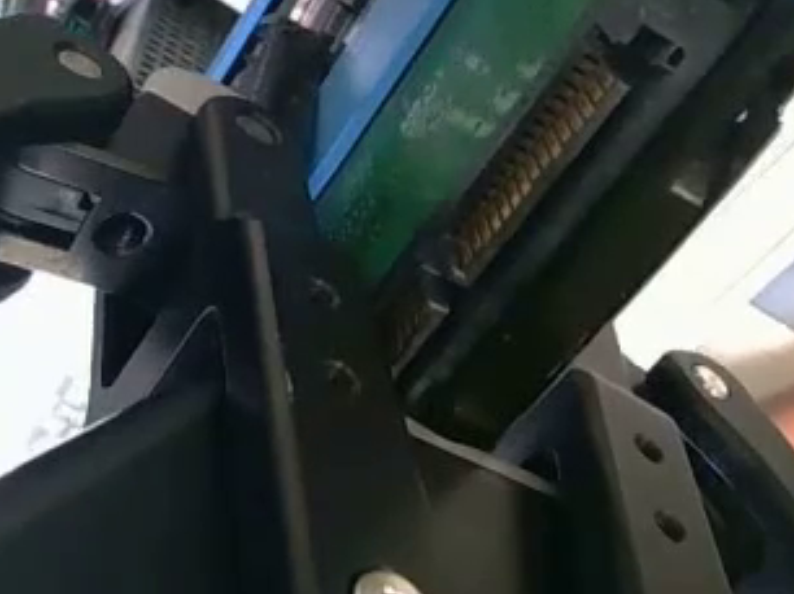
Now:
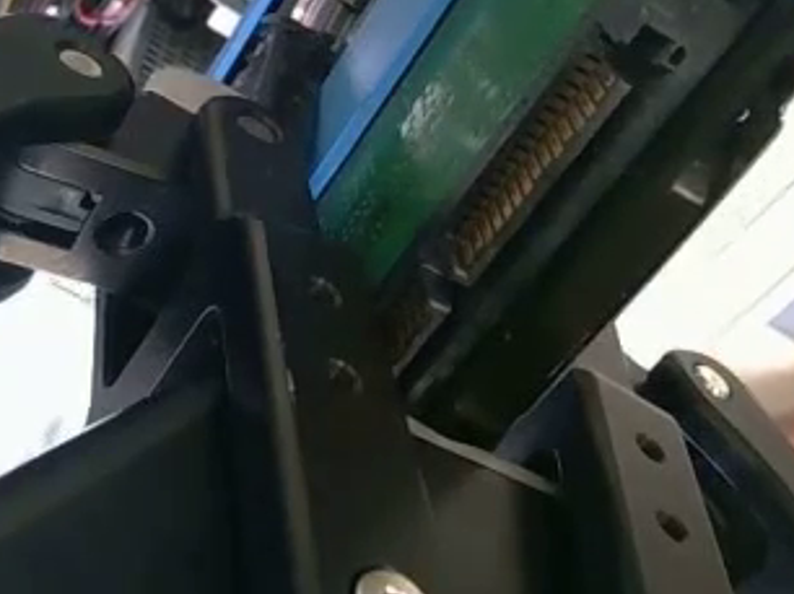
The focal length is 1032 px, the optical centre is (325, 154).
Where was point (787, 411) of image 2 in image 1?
[772, 392]
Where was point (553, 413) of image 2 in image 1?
on the gripper
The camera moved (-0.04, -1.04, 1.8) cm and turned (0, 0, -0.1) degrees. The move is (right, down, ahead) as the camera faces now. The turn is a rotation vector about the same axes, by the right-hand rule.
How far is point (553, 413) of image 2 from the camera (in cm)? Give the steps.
Match in image 1: it moves with the camera, so can't triangulate
Depth: about 10.5 cm
